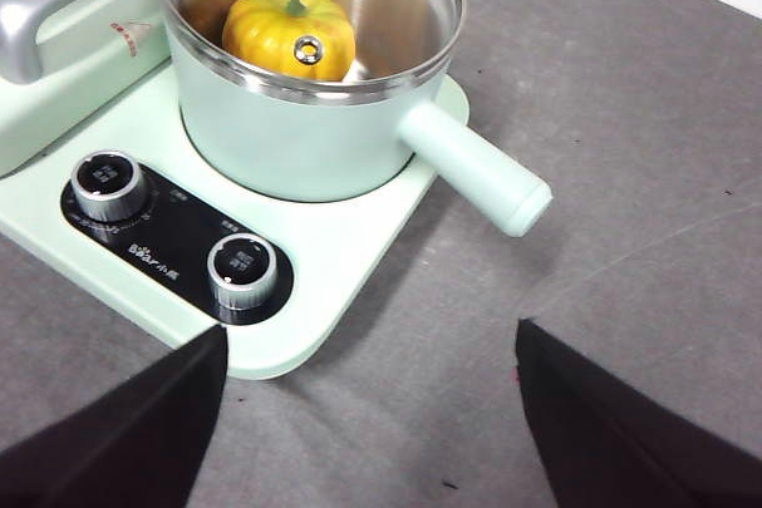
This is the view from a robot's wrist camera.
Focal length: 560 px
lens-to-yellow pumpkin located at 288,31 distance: 0.33 m
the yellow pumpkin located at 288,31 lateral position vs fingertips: left: 0.05 m
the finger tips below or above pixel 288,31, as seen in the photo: below
